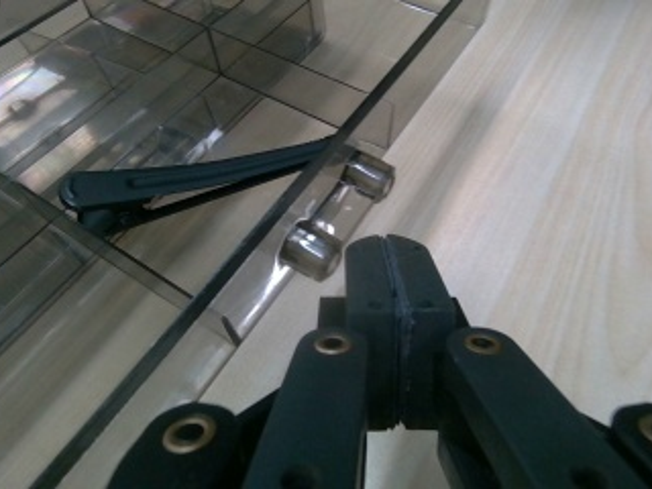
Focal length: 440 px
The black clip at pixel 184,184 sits 122 millimeters from the camera.
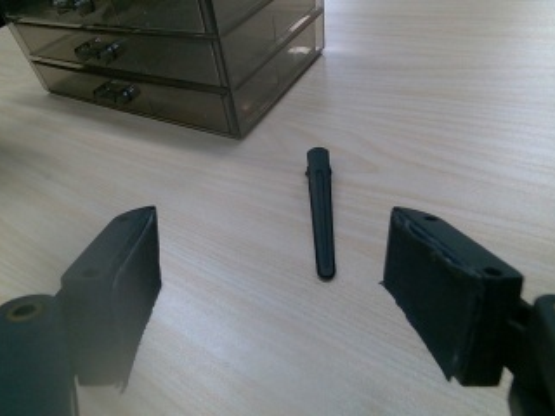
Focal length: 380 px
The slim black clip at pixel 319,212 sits 194 millimeters from the camera.
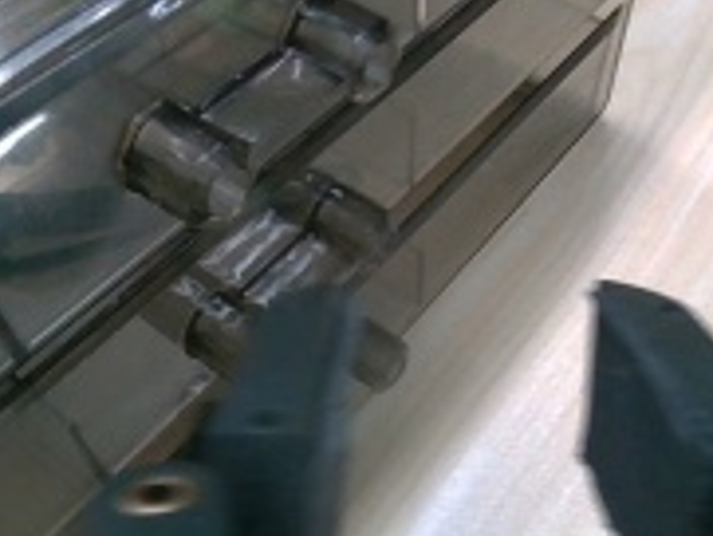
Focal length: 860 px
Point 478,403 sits 171 millimeters from the camera.
